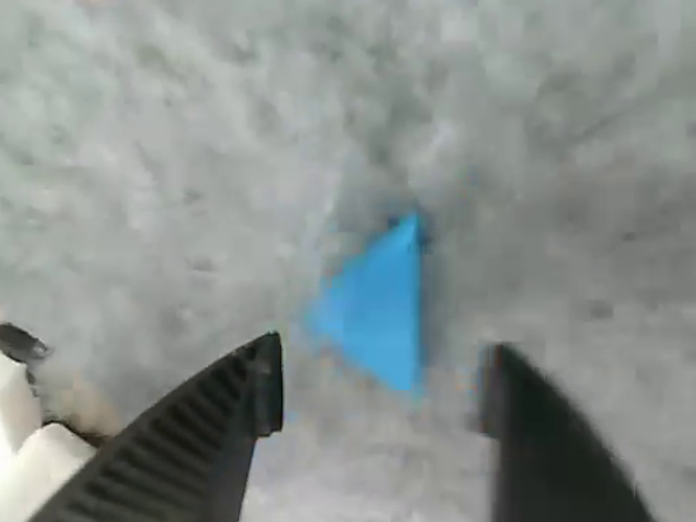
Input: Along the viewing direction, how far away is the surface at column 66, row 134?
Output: About 13.3 cm.
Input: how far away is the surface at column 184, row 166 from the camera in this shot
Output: About 13.3 cm.
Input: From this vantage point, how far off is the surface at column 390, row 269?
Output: Close to 13.5 cm.
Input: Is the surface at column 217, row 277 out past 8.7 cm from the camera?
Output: yes
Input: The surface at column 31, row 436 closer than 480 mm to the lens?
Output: yes
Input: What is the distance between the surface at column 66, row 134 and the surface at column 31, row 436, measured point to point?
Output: Straight line: 10.7 cm.
